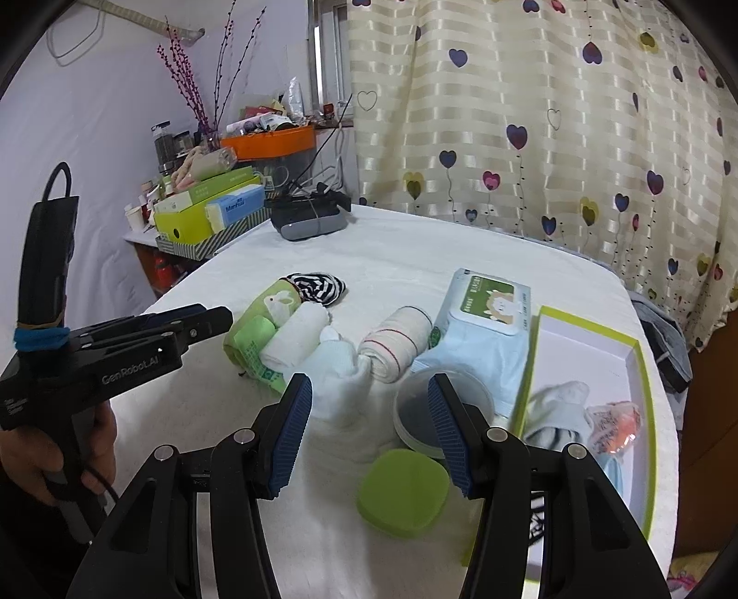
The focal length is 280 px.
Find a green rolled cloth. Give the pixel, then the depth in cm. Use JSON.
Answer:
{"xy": [258, 317], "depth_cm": 26.8}

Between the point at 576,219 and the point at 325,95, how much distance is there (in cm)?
83.6

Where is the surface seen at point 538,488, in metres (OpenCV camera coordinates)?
(0.051, 0.054, 0.061)

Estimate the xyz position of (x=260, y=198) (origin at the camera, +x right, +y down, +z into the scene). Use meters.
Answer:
(-0.253, -0.263, 0.605)

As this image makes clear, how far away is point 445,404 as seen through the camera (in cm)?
9.6

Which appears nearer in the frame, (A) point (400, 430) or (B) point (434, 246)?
(A) point (400, 430)

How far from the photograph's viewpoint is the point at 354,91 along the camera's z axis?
50.6 cm

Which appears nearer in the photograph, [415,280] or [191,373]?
[191,373]

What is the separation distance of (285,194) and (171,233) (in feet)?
1.01

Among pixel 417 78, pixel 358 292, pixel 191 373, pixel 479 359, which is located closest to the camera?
pixel 479 359

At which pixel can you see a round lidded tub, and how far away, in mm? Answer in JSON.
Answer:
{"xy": [415, 409], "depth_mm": 176}

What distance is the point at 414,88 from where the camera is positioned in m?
0.52

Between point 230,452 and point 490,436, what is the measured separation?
0.252 feet

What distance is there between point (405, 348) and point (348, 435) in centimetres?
9.0

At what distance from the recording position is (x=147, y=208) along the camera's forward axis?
2.570ft

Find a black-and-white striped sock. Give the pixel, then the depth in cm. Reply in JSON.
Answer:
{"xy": [318, 286], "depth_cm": 35.2}

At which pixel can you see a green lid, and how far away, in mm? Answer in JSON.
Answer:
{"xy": [403, 490], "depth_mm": 133}

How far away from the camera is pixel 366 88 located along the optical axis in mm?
499

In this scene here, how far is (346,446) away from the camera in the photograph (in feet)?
0.70

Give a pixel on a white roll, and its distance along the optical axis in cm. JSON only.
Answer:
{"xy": [295, 338], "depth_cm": 26.7}

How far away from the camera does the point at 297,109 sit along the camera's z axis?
709 mm

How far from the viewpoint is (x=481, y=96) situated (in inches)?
19.29

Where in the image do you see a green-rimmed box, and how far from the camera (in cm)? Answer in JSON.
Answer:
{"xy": [595, 341], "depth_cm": 26.1}
